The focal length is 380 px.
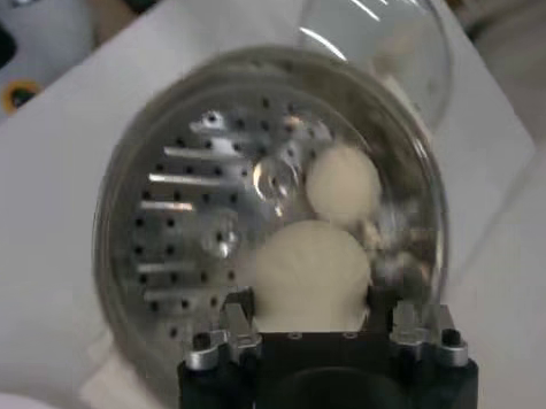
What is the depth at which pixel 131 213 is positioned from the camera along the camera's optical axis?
31.2cm

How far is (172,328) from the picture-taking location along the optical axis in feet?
1.052

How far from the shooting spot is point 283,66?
31.9 cm

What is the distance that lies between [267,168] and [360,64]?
31.6 cm

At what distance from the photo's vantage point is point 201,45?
0.493m

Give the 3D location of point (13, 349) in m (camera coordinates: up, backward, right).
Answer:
(-0.151, -0.405, -0.269)

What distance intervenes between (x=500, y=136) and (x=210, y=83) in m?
0.567

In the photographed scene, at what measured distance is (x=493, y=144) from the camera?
2.091ft

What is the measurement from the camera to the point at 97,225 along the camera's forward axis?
24.2 centimetres

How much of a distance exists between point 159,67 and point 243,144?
0.672 ft

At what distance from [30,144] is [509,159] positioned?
2.377 feet

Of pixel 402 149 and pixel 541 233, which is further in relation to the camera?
pixel 541 233

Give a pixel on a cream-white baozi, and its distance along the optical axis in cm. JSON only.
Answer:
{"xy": [310, 274], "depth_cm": 22.8}

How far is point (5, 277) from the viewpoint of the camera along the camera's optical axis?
1.337 ft

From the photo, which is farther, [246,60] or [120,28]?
[120,28]

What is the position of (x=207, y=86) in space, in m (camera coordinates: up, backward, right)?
(0.097, -0.315, -0.054)

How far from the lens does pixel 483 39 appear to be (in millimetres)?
1288

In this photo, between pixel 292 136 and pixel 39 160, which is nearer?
pixel 292 136

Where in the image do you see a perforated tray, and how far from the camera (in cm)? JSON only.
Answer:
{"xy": [172, 223], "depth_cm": 32.4}
